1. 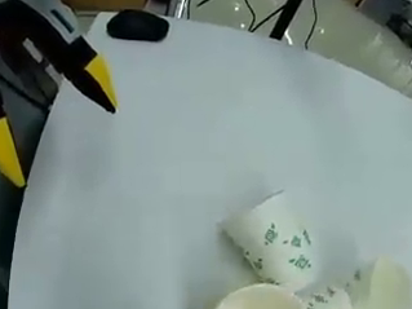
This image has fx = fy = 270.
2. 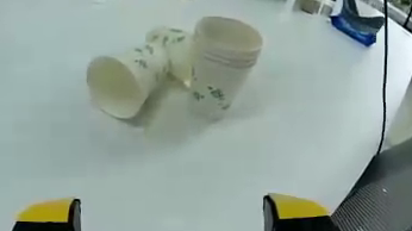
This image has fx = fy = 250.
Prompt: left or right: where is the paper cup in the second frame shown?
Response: left

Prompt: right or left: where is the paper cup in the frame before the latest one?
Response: right

